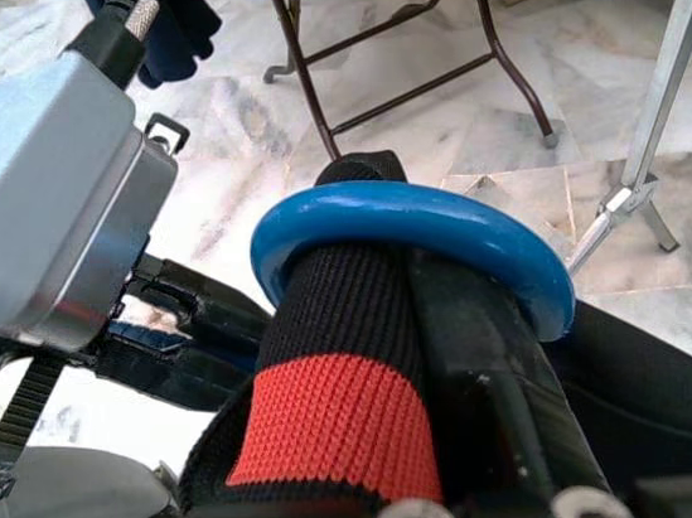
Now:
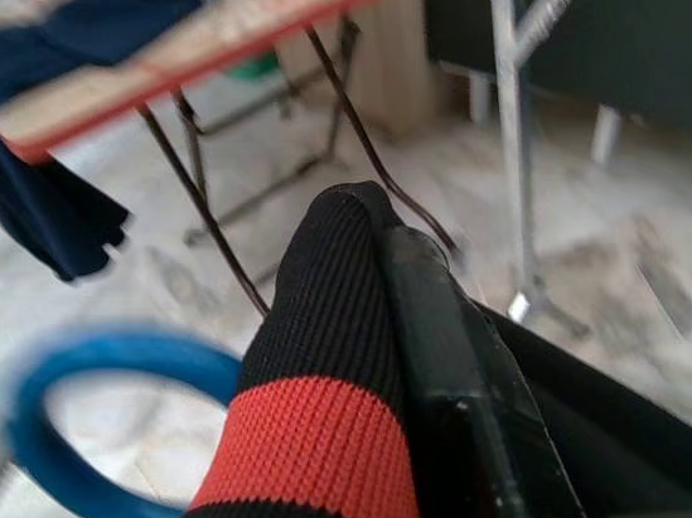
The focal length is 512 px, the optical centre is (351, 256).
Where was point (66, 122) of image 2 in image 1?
out of view
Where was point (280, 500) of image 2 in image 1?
on the gripper
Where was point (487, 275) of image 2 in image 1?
[578, 172]
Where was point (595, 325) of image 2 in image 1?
[685, 242]
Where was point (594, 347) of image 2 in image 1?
[677, 263]
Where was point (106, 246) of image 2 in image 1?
[195, 57]
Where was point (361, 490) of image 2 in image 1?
on the gripper
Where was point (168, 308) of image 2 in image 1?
[241, 143]
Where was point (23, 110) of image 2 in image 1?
out of view
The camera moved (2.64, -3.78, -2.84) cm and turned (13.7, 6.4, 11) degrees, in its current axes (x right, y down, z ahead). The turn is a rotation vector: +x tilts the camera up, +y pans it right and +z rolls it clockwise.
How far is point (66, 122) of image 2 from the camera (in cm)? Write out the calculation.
Same point in image 1: out of view, so can't triangulate
Depth by eye ≈ 45.7 cm
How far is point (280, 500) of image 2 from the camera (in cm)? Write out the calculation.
Same point in image 1: it moves with the camera, so can't triangulate
Depth by eye ≈ 6.0 cm
